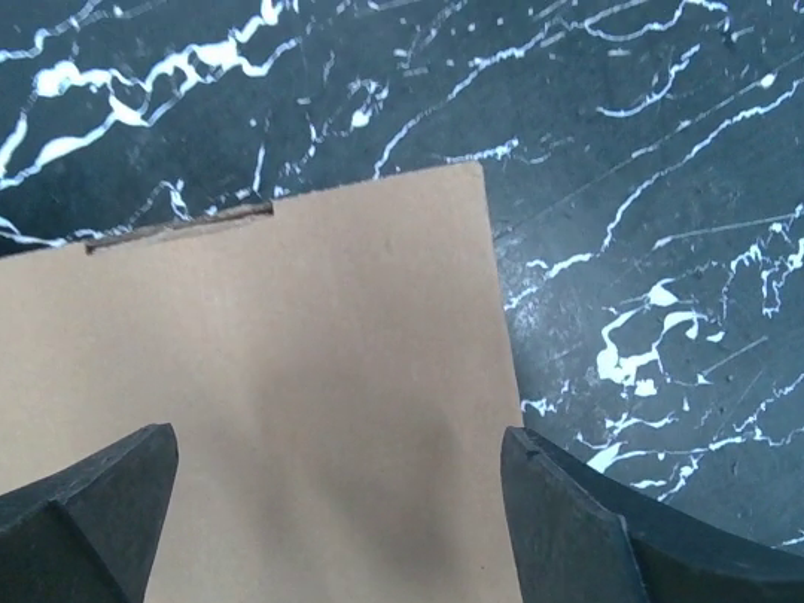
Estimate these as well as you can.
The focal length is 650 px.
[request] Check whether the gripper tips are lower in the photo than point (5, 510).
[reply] Nope
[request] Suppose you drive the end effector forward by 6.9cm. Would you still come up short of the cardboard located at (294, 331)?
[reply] Nope
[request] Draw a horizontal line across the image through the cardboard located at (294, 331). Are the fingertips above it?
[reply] Nope
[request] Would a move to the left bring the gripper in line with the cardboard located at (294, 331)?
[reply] Yep
